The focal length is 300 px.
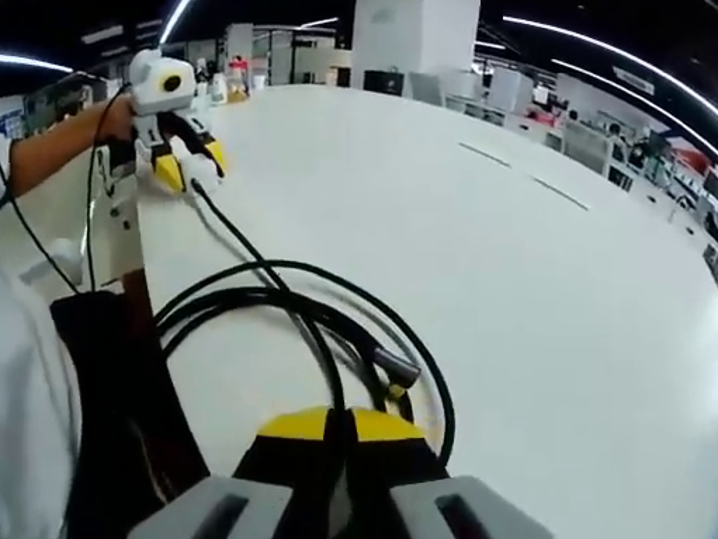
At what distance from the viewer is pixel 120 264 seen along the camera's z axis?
1.269 m

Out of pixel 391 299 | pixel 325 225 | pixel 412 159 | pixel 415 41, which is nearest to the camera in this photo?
pixel 391 299

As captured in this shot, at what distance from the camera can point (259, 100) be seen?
3.177 feet

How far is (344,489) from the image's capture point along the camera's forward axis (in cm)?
9.5

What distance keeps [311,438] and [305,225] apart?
0.613 feet

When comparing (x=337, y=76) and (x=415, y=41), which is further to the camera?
(x=337, y=76)

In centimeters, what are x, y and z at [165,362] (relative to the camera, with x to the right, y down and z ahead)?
(-10.2, 4.9, 12.6)

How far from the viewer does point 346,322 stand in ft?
0.498

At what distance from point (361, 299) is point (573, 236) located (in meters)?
0.296

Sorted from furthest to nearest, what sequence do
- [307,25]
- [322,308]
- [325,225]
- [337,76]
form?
[307,25] → [337,76] → [325,225] → [322,308]

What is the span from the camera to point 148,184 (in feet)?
0.999

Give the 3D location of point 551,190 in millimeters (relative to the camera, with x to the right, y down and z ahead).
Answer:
(339, -141, 427)

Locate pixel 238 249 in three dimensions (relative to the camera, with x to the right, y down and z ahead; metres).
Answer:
(-0.090, -0.016, 0.208)

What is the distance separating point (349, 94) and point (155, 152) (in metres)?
1.190

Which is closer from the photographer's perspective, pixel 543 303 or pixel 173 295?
pixel 173 295

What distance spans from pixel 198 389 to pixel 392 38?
3490mm

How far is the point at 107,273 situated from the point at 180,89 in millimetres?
1535

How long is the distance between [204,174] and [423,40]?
309.7 cm

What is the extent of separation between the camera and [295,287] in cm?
18.3

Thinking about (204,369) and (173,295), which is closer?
(204,369)

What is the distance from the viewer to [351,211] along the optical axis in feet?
0.878

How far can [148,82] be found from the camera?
0.715 feet

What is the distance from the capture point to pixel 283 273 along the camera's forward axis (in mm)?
192
